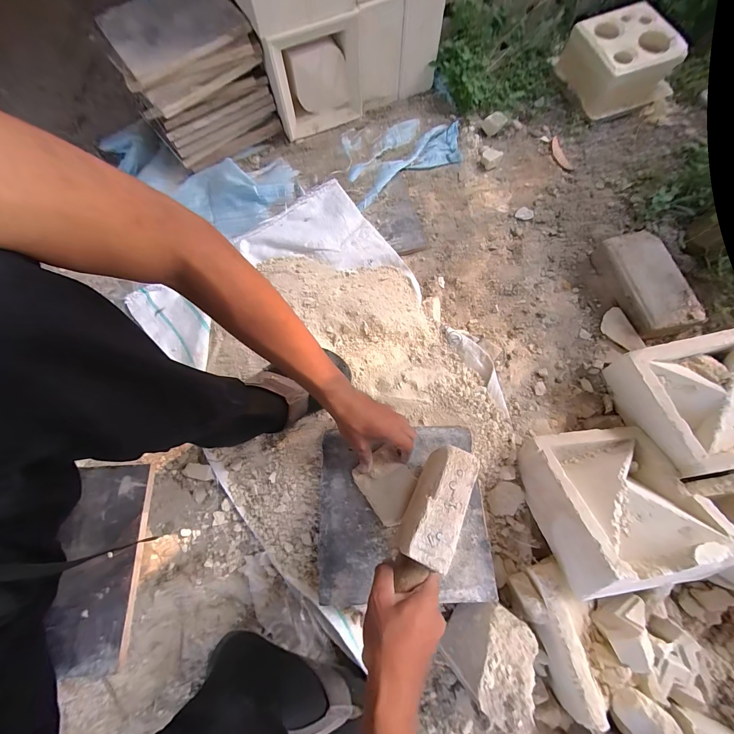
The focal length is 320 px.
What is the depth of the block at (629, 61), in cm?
86.2
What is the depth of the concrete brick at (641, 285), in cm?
63.9
